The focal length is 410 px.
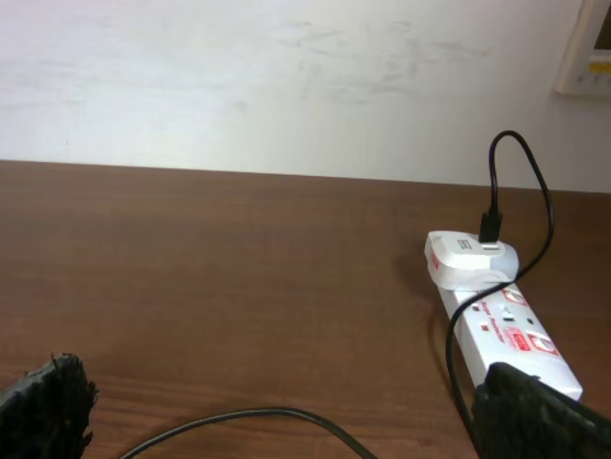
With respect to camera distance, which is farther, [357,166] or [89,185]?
[357,166]

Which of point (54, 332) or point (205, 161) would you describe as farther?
point (205, 161)

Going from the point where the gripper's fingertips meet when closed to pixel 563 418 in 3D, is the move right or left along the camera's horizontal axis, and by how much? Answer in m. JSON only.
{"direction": "right", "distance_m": 0.047}

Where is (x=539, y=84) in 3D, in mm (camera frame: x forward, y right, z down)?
(566, 314, -195)

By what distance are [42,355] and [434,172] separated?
21.35 inches

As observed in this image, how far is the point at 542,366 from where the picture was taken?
29.4 centimetres

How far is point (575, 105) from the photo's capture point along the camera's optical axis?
0.58 meters

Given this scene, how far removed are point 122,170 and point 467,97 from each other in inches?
19.99

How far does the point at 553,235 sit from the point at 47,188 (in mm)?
657

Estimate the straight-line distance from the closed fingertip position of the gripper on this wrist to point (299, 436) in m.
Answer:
0.20

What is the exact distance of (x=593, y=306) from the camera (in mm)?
399

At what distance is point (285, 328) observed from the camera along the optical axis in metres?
0.35

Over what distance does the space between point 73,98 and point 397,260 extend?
0.50 m

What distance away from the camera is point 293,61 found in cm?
55.2

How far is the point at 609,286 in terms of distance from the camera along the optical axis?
0.43 meters

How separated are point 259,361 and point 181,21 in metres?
0.45

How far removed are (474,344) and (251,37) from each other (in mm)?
450

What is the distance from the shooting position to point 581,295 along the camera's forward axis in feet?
1.36

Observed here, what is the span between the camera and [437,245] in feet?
1.22

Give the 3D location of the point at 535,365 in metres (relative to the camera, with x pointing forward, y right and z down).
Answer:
(0.294, 0.160, 0.095)

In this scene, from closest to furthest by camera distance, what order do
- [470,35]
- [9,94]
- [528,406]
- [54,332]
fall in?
[528,406] < [54,332] < [470,35] < [9,94]

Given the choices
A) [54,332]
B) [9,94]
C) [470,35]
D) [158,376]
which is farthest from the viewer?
[9,94]

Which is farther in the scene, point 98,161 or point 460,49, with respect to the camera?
point 98,161

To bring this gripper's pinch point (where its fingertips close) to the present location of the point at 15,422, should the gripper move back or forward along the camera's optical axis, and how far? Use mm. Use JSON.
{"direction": "back", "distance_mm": 26}

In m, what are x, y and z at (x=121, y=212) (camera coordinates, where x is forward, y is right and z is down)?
(0.498, -0.226, -0.021)

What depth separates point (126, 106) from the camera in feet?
1.90

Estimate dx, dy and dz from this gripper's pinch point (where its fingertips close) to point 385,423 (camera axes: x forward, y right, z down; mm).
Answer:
(182, 57, 95)
